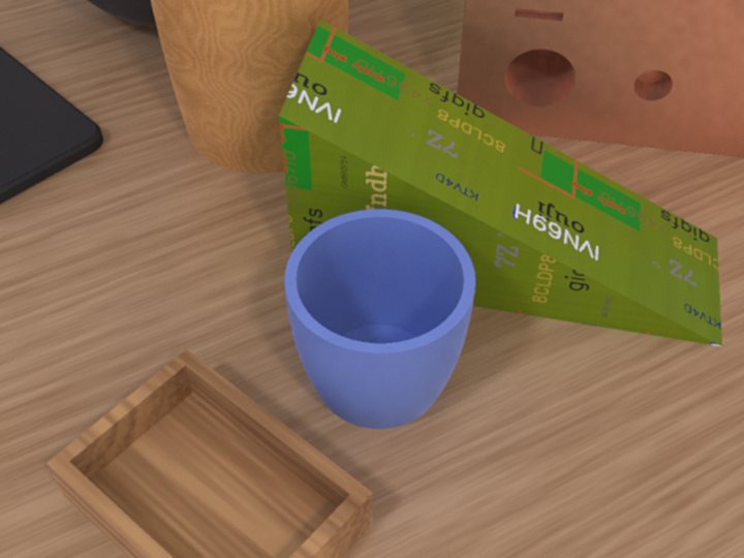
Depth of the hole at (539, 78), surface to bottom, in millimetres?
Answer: 39
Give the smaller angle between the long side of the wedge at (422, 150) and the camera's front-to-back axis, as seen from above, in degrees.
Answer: 78
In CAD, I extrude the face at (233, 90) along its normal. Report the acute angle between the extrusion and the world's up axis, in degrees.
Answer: 87
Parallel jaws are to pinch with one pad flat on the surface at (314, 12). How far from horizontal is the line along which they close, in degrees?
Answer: 1
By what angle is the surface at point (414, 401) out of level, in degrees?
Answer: 80
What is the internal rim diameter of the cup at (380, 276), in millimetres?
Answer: 57
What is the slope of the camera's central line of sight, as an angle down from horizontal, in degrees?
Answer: 49
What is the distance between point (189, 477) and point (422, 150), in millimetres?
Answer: 146
